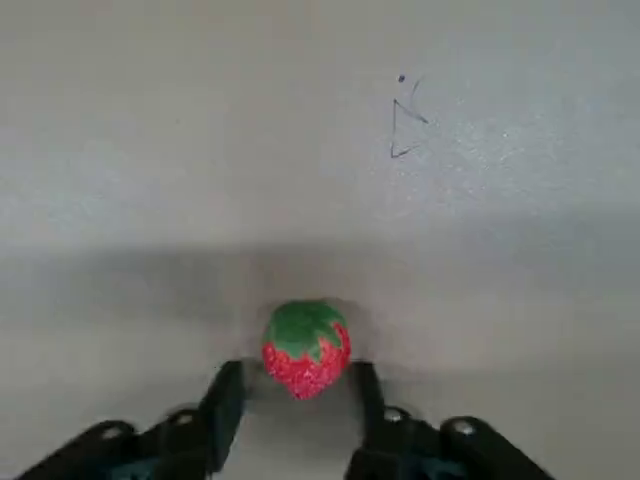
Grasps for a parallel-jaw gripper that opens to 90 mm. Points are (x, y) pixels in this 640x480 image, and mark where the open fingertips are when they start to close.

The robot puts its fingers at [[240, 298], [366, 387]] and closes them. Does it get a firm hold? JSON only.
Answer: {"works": true}

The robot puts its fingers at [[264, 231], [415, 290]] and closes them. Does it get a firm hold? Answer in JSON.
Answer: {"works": false, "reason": "misses"}

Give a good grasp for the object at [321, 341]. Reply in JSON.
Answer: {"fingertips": [[239, 322], [376, 352]]}

